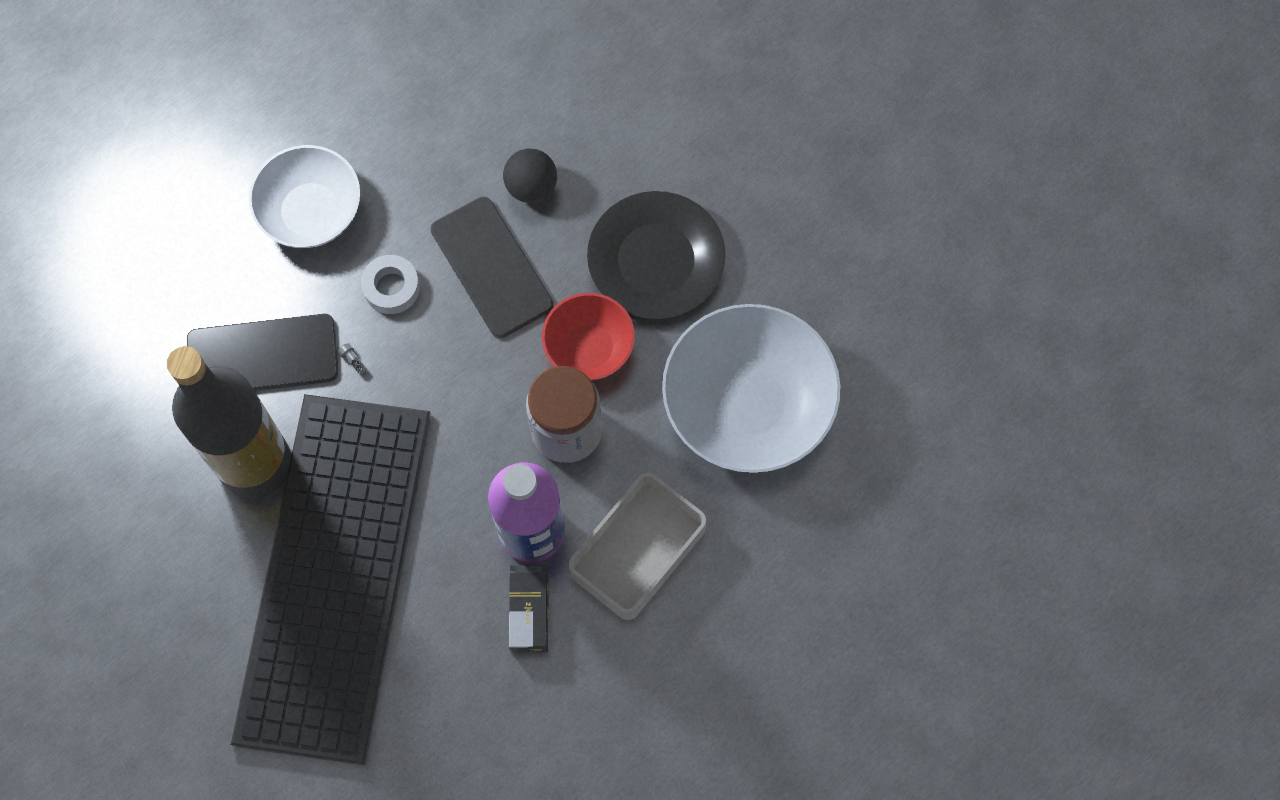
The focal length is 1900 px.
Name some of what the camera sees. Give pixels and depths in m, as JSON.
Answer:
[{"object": "bowl", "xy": [304, 196], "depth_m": 2.005}]

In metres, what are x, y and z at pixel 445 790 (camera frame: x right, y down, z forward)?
(-0.186, 0.373, 1.812)

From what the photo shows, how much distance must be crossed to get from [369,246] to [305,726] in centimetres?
50.6

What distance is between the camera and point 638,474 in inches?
75.17

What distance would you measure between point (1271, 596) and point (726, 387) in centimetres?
57.5

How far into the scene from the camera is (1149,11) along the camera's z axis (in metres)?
2.07

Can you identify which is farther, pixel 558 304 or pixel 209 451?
pixel 558 304

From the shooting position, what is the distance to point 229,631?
1.86 m

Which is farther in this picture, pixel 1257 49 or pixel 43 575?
pixel 1257 49

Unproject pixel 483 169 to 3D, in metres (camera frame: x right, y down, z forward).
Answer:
(-0.167, -0.245, 2.018)

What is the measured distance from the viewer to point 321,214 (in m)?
2.00

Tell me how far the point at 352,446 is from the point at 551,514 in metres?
0.26

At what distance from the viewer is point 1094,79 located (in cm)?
204.5

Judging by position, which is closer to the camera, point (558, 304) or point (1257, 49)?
point (558, 304)

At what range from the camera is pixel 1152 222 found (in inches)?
78.42

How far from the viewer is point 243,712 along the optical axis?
71.76 inches

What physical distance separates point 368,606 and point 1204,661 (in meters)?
0.82

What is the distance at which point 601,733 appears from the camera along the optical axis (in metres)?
1.83
